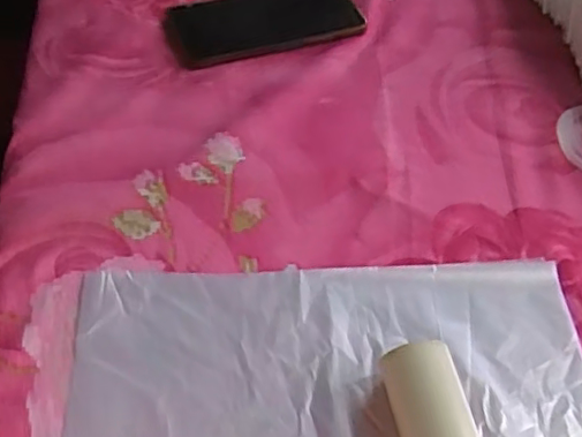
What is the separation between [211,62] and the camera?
541 mm

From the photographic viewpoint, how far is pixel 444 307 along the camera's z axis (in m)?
0.42

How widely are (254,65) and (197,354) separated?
26.3 centimetres

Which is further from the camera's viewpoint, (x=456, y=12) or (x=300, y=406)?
(x=456, y=12)

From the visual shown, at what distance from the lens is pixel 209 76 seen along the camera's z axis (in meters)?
0.54

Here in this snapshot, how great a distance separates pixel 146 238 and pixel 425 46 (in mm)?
296

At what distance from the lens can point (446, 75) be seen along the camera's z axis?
0.56 m

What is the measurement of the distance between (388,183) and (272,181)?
0.08 metres

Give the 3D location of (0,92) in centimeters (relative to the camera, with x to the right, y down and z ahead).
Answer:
(-41.7, -18.1, 92.3)

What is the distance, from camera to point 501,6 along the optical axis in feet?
2.03

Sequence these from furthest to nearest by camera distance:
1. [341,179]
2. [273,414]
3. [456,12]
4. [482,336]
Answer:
[456,12], [341,179], [482,336], [273,414]

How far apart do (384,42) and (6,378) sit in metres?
0.39

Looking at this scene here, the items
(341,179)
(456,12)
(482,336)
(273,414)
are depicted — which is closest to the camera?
(273,414)

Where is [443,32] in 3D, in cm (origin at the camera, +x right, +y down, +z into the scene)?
(13.2, -16.1, 58.5)

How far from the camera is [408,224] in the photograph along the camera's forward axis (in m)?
0.46

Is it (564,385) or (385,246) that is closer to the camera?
(564,385)

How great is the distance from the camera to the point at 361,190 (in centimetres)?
47.2

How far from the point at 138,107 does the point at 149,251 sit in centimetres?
13.5

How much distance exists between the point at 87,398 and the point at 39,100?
249mm

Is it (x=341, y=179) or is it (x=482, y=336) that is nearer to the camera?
(x=482, y=336)

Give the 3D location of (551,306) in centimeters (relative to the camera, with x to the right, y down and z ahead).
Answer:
(16.1, 5.5, 42.4)

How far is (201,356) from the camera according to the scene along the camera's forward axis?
1.278ft

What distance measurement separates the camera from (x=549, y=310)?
42.2 centimetres
